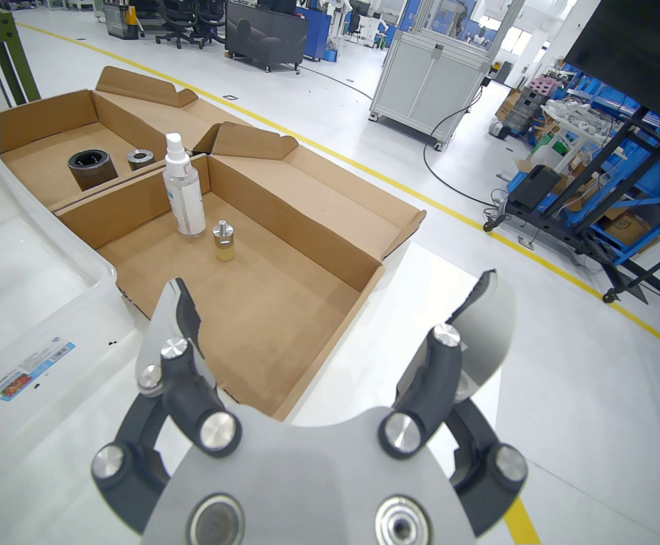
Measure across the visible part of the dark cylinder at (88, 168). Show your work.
Physical span ~ 5.1 cm
Edges: (73, 175), (110, 159)
Span in pixels = sqrt((110 - 73)**2 + (175 - 159)**2) = 40 px
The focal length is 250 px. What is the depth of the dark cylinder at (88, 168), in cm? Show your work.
Depth = focal length * physical span / span in pixels = 250 * 5.1 / 40 = 31.9 cm
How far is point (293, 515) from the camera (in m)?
0.04
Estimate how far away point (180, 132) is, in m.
0.43
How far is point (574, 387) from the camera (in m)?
1.06
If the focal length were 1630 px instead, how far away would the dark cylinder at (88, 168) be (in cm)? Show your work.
Depth = focal length * physical span / span in pixels = 1630 * 5.1 / 40 = 207.8 cm
